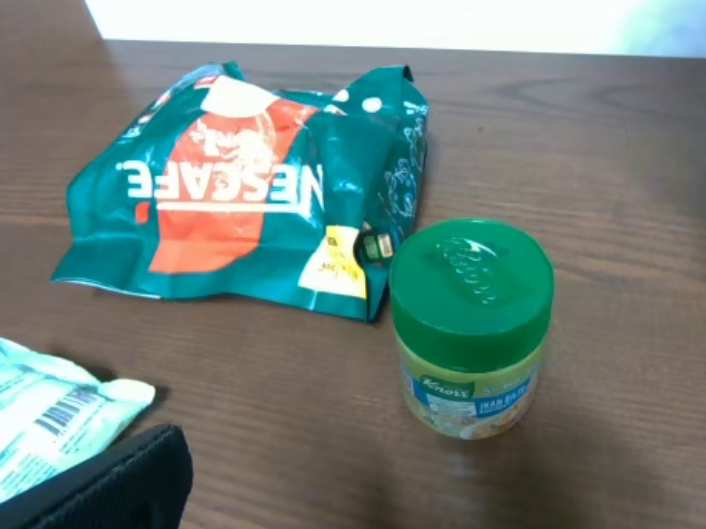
**Question:** If a sorter got both items wrong, which would it have put in the 'small' bin: the green Nescafe bag at 245,198 or the green-lidded jar?
**Answer:** The green Nescafe bag.

**Question:** Would a sticker reading 'bigger of the pair' be misplaced if it went on the green Nescafe bag at 245,198 rather than the green-lidded jar?
**Answer:** No.

**Question:** Tapping the green-lidded jar on its right edge sends it which way, toward the centre or away from the centre of the image?
**Answer:** Toward the centre.

